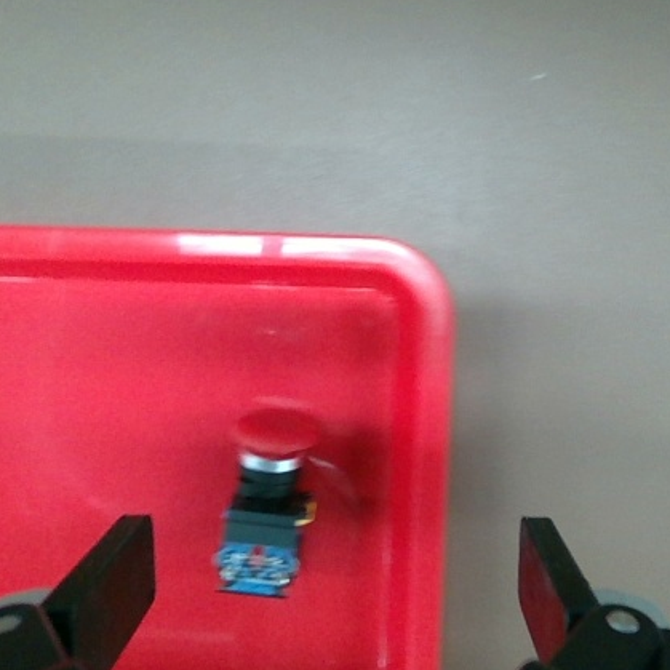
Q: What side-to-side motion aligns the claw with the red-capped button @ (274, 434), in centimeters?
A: 3.8 cm to the left
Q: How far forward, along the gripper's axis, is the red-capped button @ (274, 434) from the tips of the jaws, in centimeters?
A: 12.2 cm
